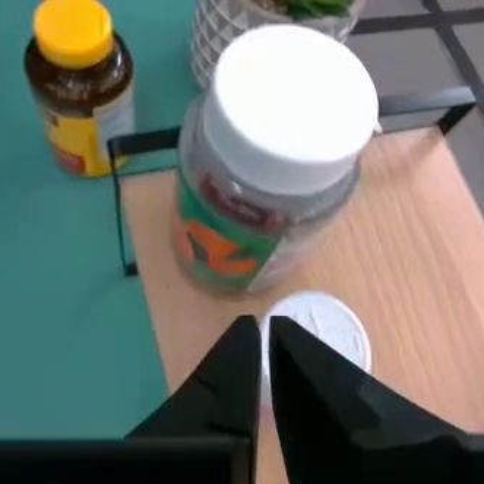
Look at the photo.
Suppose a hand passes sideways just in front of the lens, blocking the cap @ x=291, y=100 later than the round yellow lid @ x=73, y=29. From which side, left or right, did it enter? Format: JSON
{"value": "left"}

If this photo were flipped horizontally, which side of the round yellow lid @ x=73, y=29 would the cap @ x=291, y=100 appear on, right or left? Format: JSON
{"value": "left"}

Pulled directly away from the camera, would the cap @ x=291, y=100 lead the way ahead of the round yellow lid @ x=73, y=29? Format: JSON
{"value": "no"}

